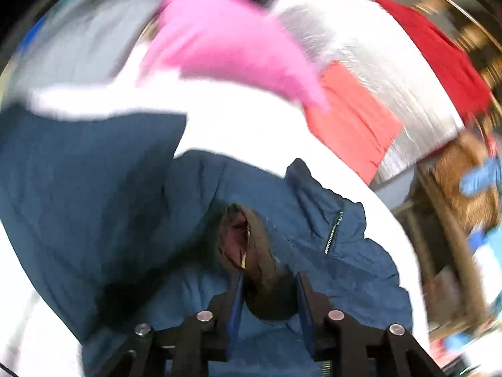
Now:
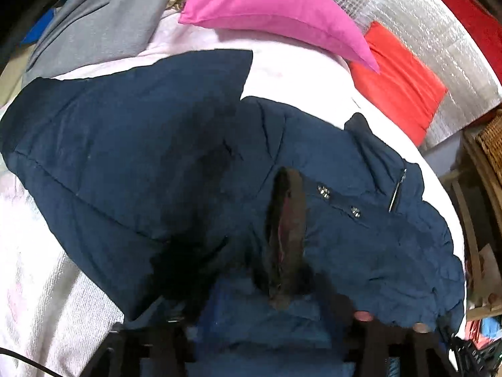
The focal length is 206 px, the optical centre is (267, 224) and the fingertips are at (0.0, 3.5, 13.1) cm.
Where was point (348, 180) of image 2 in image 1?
[282, 225]
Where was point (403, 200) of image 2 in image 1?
[340, 240]
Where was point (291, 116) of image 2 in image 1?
[229, 168]
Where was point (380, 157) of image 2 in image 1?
[315, 202]
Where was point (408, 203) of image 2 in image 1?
[346, 243]
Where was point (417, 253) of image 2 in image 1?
[354, 290]
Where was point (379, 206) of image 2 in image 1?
[314, 248]
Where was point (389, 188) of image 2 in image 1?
[325, 230]
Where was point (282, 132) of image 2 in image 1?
[218, 184]
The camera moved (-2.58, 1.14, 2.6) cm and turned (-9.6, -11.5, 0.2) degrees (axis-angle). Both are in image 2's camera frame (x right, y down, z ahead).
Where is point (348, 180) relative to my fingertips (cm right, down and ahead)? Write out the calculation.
Match in image 1: (282, 225)
Lens distortion: too large to triangulate
Estimated depth ≈ 21.8 cm
Right of the camera ≈ 9.2 cm
Down from the camera ≈ -5.1 cm
From the fingertips = (right, down, depth) - fingertips = (9.2, -5.1, 21.8) - (0.0, 3.5, 13.1) = (9.2, -8.6, 8.7) cm
Would the fingertips close on that exact spot? no
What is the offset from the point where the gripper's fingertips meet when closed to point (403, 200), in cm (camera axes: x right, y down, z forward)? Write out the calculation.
Match in image 1: (340, 240)
Lens distortion: too large to triangulate
Estimated depth ≈ 25.8 cm
Right of the camera ≈ 20.3 cm
Down from the camera ≈ -3.6 cm
From the fingertips = (right, down, depth) - fingertips = (20.3, -3.6, 25.8) - (0.0, 3.5, 13.1) = (20.3, -7.1, 12.7) cm
Would the fingertips close on that exact spot? no
